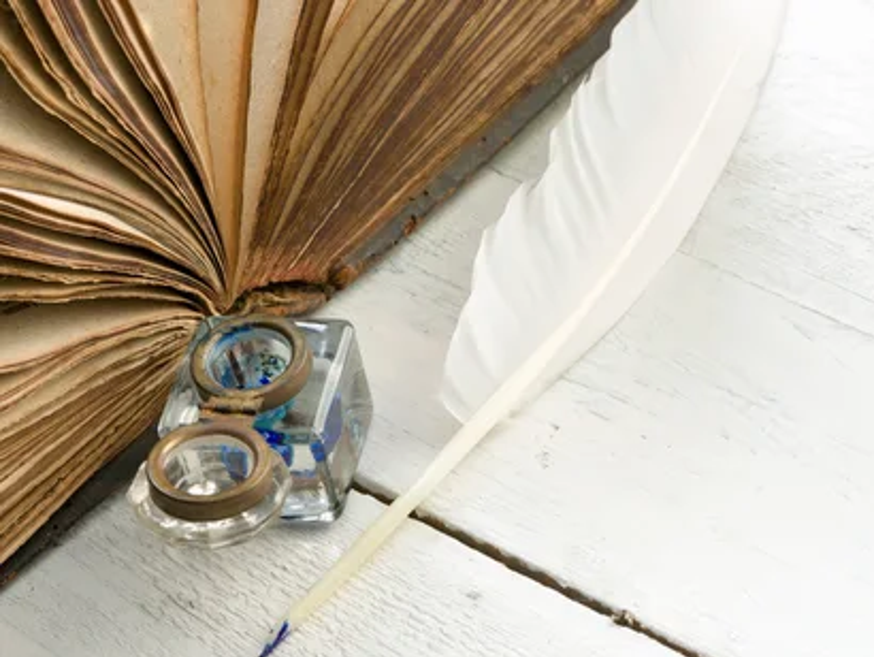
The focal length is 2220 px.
- camera depth of the quill shaft at (467,429) (centimeters): 62
- the glass inkwell at (256,431) depth value (centimeters): 58
- which nearer the spot at (73,84) or the spot at (642,207): spot at (73,84)
- the spot at (354,35) distance from lens (centimeters): 62
- lens-to-spot at (303,459) distance (centimeters): 60
